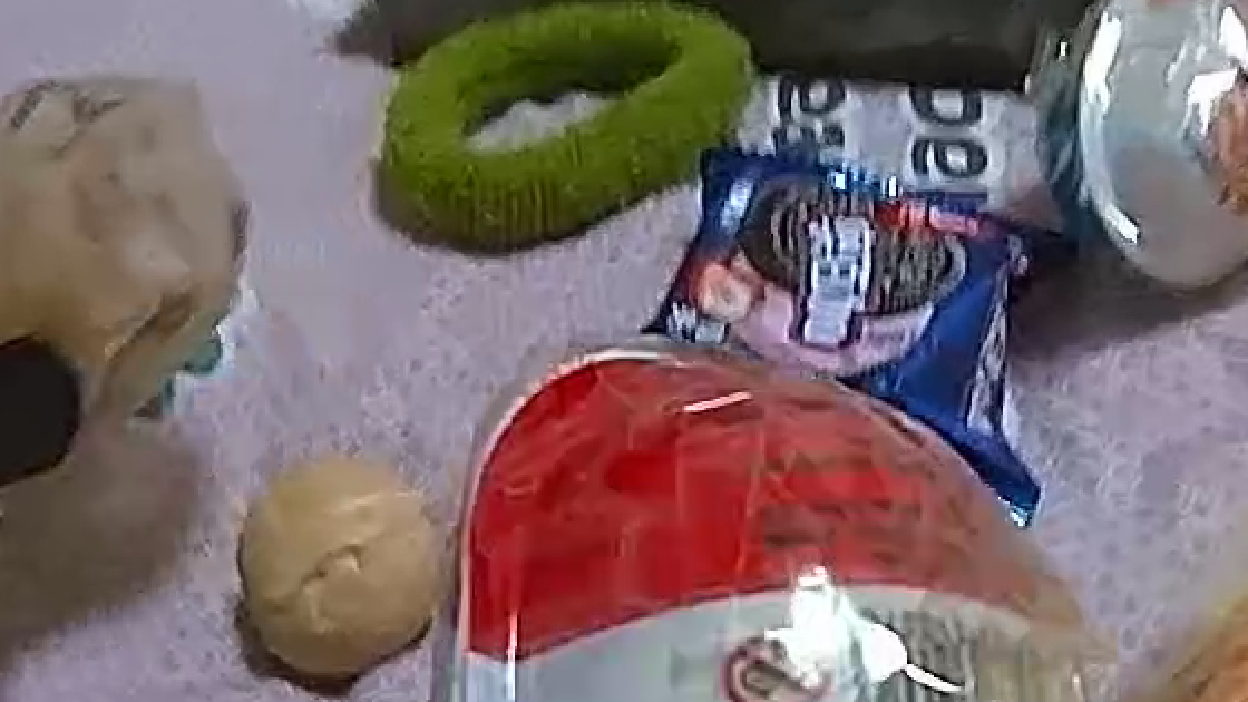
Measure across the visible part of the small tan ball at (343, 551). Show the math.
Real span ≈ 3.6 cm
Endpoints: (343, 455), (343, 689)
Span in pixels = 689 - 455 = 234 px
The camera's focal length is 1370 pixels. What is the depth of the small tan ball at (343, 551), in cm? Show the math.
Depth = focal length × real span / span in pixels = 1370 × 3.6 / 234 = 21.1 cm
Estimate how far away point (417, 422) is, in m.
0.236
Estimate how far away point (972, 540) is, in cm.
9.6
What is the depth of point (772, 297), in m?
0.217
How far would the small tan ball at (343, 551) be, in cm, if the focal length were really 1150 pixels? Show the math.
Depth = focal length × real span / span in pixels = 1150 × 3.6 / 234 = 17.7 cm
